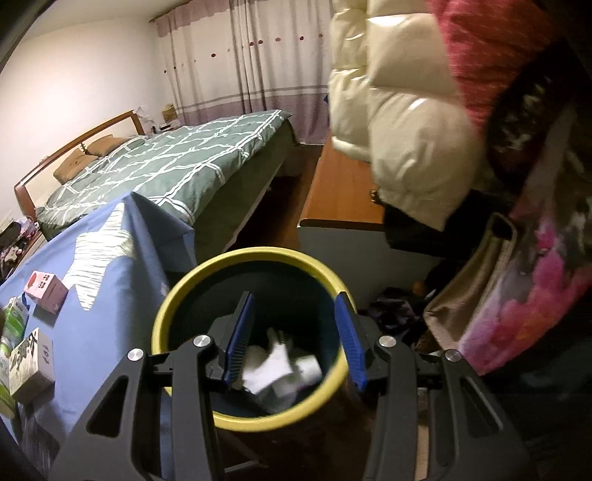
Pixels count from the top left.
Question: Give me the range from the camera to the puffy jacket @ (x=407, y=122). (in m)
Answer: ~0.162 m.

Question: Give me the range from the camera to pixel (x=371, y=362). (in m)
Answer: ~0.067 m.

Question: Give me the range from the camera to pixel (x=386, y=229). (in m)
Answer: ~0.359 m.

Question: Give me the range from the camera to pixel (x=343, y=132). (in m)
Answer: ~0.271 m.

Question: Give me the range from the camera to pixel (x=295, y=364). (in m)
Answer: ~0.340 m.

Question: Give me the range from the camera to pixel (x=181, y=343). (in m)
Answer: ~0.246 m.

